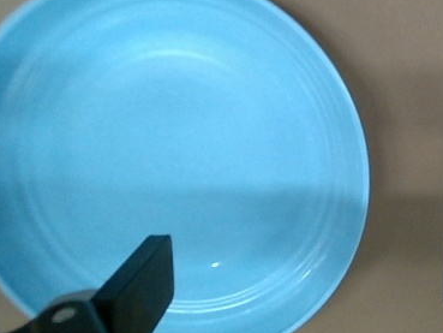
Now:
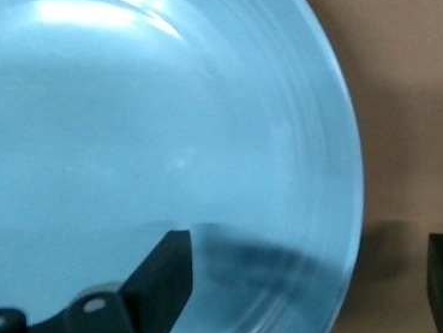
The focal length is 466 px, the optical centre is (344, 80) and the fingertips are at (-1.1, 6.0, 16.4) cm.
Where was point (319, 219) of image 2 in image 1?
[342, 169]
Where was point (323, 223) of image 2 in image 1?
[344, 172]
